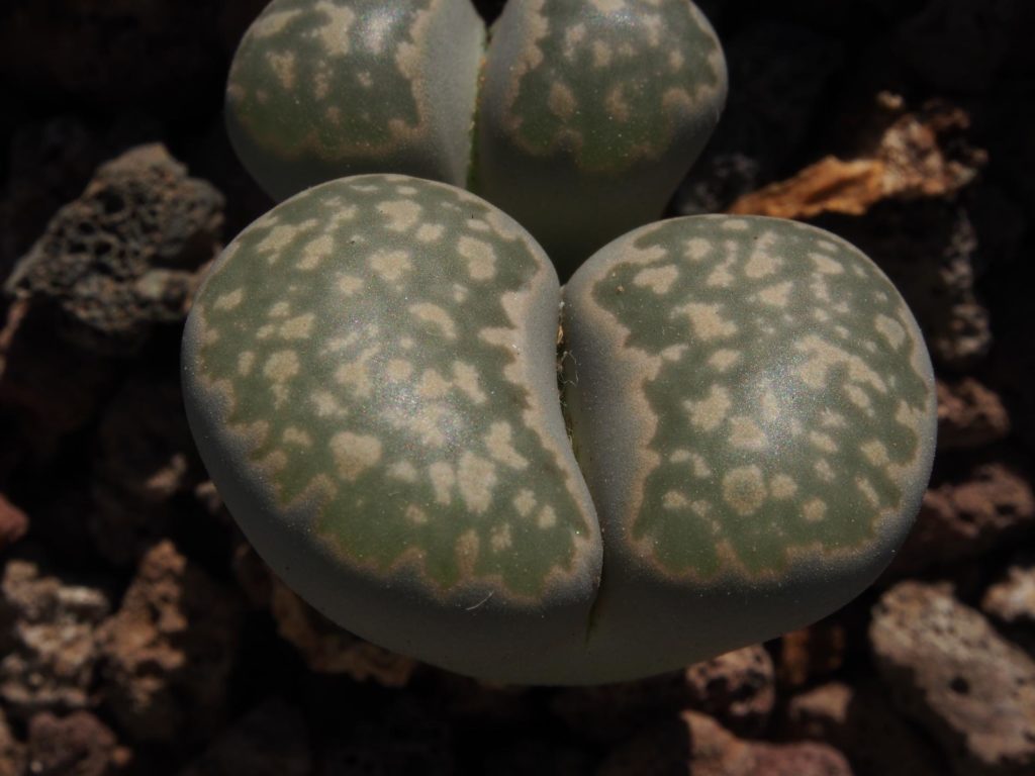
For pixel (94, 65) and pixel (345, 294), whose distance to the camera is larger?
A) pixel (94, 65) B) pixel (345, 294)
A) pixel (94, 65)
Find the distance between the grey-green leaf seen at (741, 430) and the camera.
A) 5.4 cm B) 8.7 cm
A) 5.4 cm
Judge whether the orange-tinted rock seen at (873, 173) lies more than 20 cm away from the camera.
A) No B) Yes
A) No
